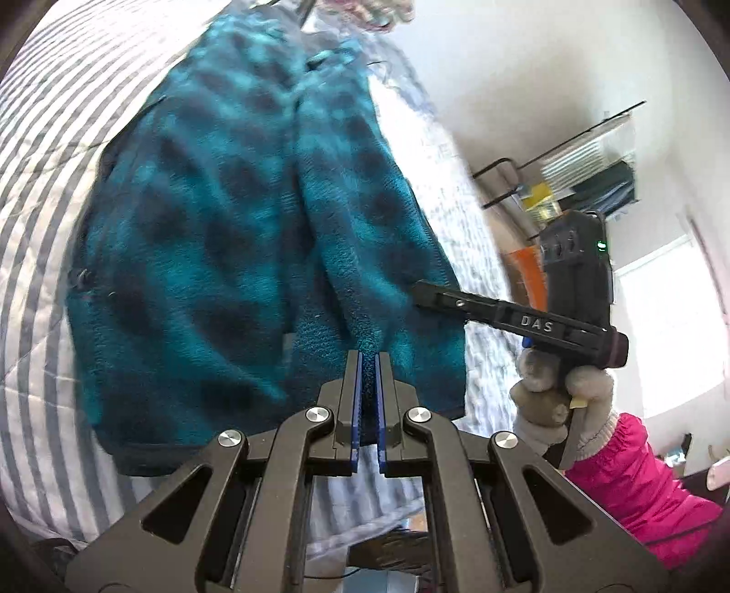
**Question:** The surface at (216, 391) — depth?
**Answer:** around 0.114 m

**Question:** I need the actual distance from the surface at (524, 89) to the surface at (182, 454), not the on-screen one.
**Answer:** around 2.225 m

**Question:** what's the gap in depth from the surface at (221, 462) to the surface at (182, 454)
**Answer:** around 0.034 m

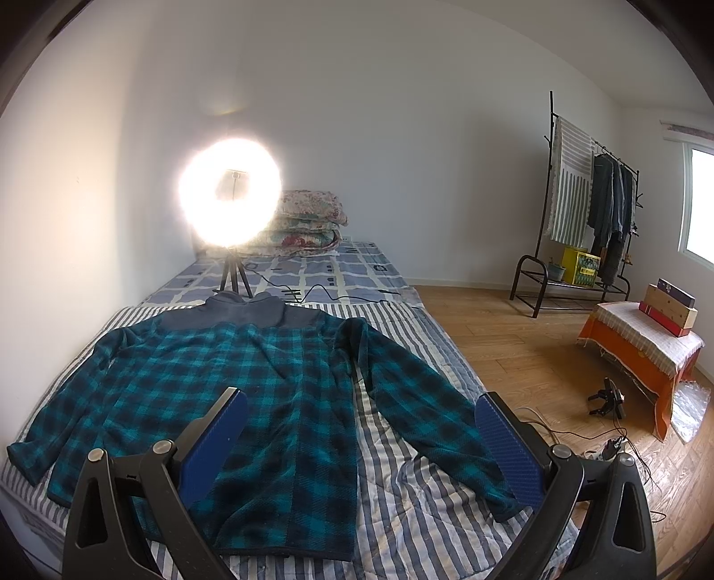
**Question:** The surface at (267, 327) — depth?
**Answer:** around 0.623 m

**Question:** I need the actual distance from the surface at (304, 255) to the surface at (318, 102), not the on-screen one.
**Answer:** around 1.075 m

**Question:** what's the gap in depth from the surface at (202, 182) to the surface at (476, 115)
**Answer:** around 0.807 m

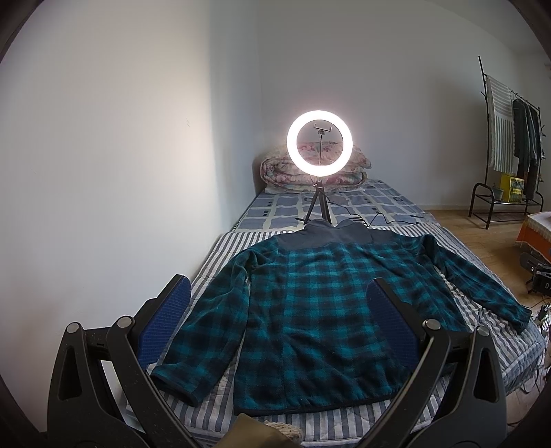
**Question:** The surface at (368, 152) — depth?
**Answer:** around 1.635 m

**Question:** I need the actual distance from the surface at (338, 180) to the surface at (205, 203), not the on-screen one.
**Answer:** around 0.945 m

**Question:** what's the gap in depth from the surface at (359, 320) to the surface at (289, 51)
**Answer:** around 0.926 m

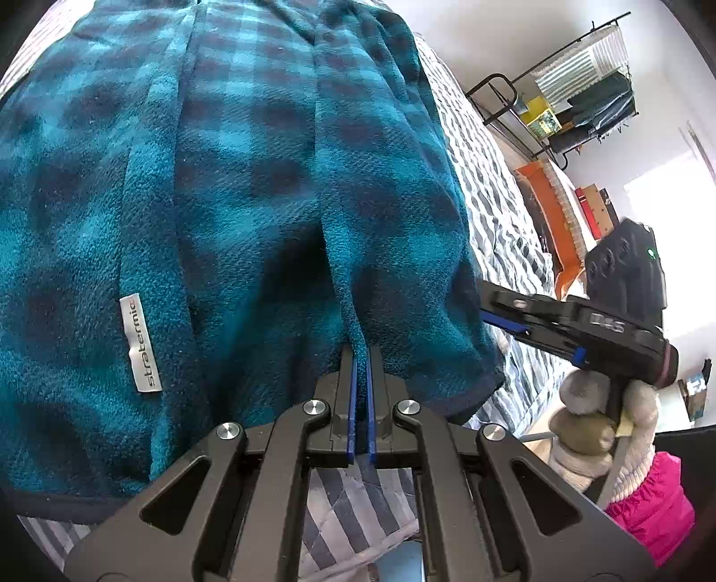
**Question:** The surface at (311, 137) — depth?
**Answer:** around 0.149 m

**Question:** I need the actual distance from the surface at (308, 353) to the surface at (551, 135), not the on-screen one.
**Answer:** around 2.795 m

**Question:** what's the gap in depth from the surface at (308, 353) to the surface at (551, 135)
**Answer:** around 1.666 m

